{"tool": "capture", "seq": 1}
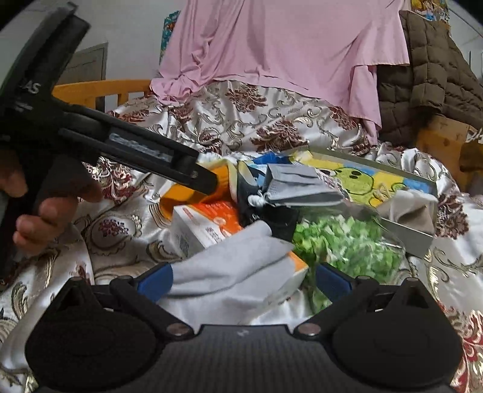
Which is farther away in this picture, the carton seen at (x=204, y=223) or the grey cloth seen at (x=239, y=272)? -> The carton
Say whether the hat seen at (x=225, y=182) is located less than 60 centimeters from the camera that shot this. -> Yes
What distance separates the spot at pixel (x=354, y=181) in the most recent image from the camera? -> Around 44.3 centimeters
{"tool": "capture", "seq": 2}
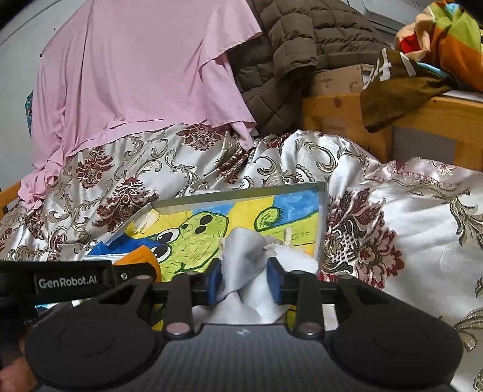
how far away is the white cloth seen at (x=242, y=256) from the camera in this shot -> Around 13.2 centimeters
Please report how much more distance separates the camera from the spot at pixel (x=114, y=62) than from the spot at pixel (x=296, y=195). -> Around 43.0 centimeters
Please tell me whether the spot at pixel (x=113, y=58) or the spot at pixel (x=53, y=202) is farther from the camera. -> The spot at pixel (x=113, y=58)
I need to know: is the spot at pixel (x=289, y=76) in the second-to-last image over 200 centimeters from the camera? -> No
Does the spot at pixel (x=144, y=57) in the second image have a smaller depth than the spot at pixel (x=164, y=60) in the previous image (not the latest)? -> Yes
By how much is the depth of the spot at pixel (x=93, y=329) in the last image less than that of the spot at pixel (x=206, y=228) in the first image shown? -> 16.3 centimeters
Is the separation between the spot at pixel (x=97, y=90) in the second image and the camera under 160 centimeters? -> Yes
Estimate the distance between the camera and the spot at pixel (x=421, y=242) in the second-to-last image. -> Around 21.9 centimeters
